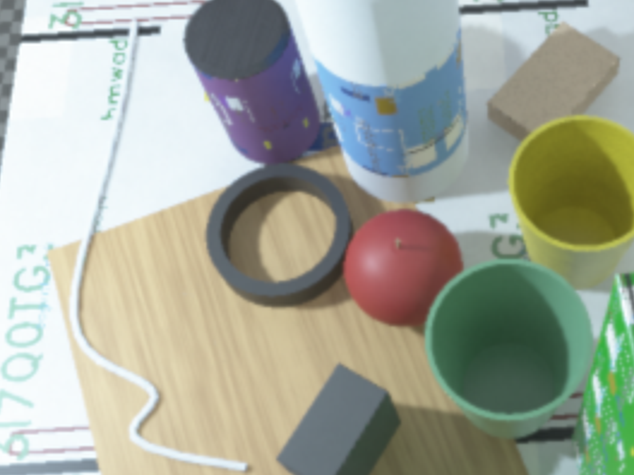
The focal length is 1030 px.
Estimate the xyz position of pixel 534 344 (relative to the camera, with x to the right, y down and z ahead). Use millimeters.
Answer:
(137, 68, 644)

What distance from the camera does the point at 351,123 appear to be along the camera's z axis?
62.7cm

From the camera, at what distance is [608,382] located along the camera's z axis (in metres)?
0.430

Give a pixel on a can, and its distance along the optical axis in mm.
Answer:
[253,75], 632 mm

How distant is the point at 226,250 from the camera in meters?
0.712

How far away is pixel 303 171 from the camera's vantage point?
707 mm

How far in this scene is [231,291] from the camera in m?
0.708

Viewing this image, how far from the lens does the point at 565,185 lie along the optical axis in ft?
2.179

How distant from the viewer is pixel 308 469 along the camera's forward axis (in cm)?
57.4

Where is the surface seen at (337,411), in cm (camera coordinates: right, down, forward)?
(1.2, 9.6, 58.3)

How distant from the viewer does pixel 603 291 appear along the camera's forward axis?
663 mm
